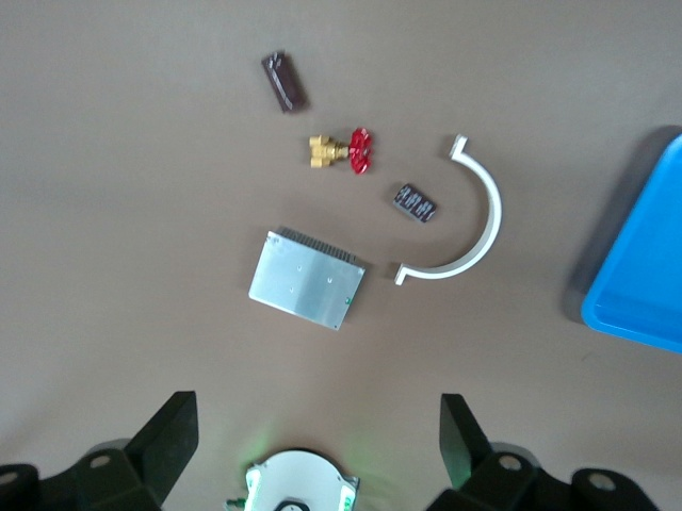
Query: how far left or right do the fingers have to go to be in line with the dark capacitor
Report lengths in cm. Round it.
Result: 10 cm right
Query: In the wrist camera's image, what's the vertical gap between the dark capacitor and the gripper's pointing direction? Report lengths in cm. Round it.
Result: 10 cm up
Query: How far does the hand have to reach forward to get level with the dark capacitor? Report lengths in cm. Round it.
Result: 34 cm
